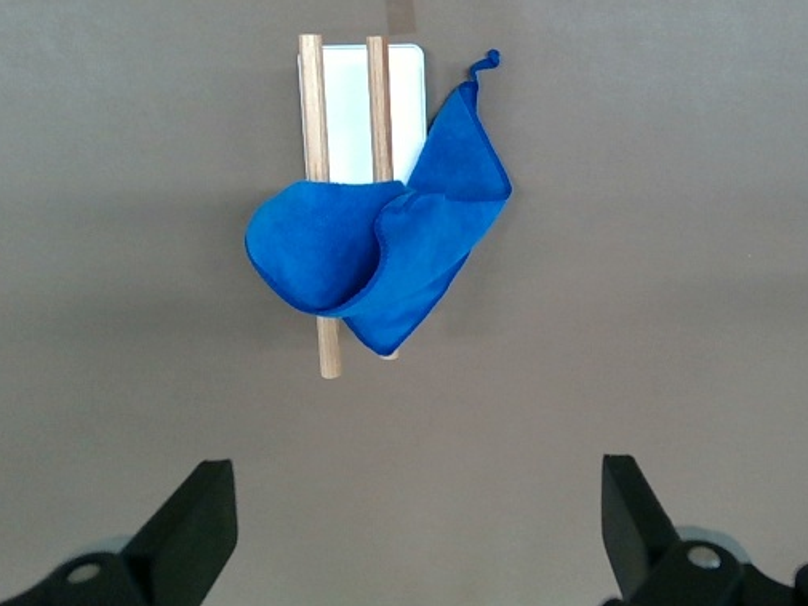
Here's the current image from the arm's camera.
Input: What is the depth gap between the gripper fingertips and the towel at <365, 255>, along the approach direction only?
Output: 10.7 inches forward.
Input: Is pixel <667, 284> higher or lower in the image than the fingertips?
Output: Pixel <667, 284> is higher in the image.
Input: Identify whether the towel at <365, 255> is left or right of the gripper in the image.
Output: Should be left.
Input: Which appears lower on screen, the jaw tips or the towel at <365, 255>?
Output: The jaw tips are lower in the frame.
